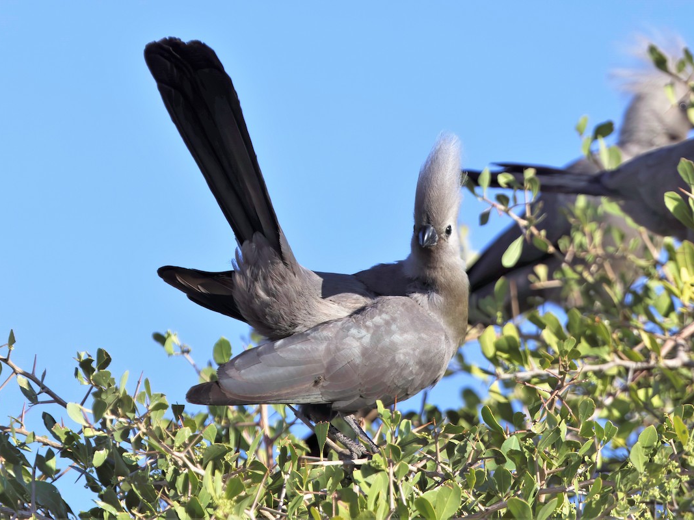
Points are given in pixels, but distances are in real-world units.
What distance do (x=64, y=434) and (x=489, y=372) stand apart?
2.39 meters

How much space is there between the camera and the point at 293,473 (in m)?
4.91

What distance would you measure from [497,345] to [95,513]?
2461 mm

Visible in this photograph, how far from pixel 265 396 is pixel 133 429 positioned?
0.86 m

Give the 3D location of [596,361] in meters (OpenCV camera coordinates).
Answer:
(1.14, 0.46, 7.27)

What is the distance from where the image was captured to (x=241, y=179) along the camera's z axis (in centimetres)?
637

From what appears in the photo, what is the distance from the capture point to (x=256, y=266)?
672 centimetres

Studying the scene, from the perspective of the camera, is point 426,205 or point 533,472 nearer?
point 533,472

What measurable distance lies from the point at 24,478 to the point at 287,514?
1034 millimetres

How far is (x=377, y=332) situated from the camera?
6547 millimetres

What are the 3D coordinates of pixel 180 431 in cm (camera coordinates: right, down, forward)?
(-50, 52, 480)

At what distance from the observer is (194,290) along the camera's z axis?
24.2 feet

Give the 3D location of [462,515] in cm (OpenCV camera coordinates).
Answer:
(37, 82, 513)

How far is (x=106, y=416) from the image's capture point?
4957mm

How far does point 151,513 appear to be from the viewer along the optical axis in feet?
15.6

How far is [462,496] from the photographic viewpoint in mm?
4973

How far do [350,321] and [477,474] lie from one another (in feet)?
5.63

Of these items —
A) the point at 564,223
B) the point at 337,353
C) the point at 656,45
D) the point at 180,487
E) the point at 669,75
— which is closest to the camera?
the point at 180,487

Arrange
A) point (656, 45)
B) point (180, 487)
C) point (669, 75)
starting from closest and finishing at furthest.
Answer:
point (180, 487) < point (669, 75) < point (656, 45)

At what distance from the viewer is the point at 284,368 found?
612cm

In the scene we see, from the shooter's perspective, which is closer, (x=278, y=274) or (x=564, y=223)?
(x=278, y=274)

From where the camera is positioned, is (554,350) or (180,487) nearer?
(180,487)

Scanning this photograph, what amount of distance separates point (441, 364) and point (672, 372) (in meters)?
1.03
